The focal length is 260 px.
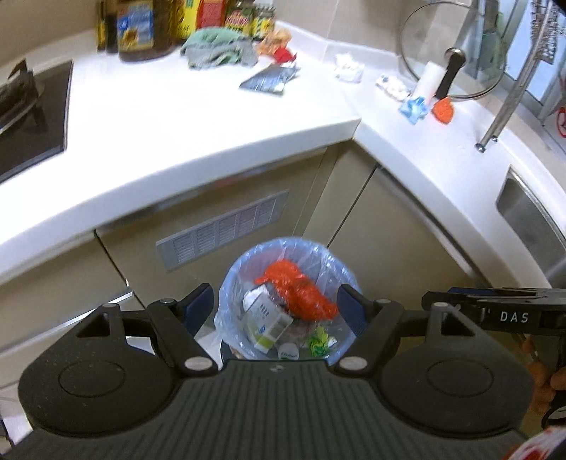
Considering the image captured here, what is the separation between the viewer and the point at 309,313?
1.481 feet

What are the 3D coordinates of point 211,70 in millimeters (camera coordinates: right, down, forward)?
(-107, -257, 375)

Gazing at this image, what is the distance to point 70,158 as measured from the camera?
0.21 meters

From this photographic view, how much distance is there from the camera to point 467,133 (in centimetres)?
49.0

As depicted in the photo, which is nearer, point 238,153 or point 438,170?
point 238,153

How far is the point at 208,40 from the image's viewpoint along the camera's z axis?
386 mm

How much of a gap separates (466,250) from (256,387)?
347 mm

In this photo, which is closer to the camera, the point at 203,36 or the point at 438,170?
the point at 438,170

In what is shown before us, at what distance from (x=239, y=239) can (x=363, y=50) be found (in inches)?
21.07

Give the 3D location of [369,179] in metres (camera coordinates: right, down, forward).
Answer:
(0.156, -0.077, 0.418)

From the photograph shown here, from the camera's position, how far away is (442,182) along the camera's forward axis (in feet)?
1.00

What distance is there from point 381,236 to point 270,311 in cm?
23.0

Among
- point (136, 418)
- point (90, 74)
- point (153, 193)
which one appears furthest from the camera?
point (90, 74)

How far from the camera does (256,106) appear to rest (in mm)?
318

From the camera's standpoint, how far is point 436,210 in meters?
0.31

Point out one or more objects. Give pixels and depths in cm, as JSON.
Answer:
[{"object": "orange bag", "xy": [301, 287], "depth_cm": 46.8}, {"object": "white wad", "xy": [348, 67], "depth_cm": 43.0}, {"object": "bottles", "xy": [141, 28], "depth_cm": 31.7}, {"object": "dark wrapper", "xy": [268, 80], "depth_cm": 34.4}, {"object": "white box", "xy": [267, 318], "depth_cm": 40.3}, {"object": "tabletop", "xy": [198, 117], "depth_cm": 28.2}]

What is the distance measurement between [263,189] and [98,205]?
0.24 metres

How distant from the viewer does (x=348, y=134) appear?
0.36 m
